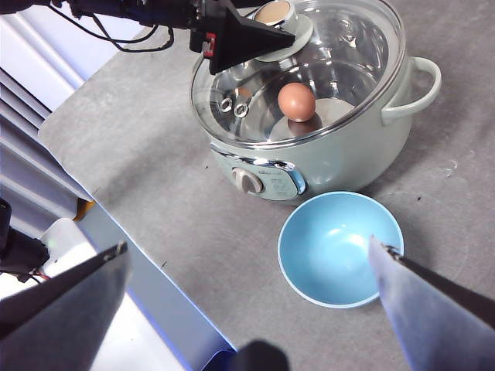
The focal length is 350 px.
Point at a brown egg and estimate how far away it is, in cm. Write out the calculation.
Position in the image: (296, 98)
Endpoints: (296, 83), (296, 121)
Size in pixels = 121 - 83 = 38 px
Real size ≈ 4.7 cm
Depth = focal length × real size / size in pixels = 350 × 4.7 / 38 = 43.3 cm
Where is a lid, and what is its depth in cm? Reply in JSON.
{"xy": [349, 61], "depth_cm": 44.0}
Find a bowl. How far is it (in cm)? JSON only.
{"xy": [326, 235], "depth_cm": 39.1}
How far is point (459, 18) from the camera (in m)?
0.512
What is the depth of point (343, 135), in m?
0.323
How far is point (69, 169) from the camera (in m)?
0.651
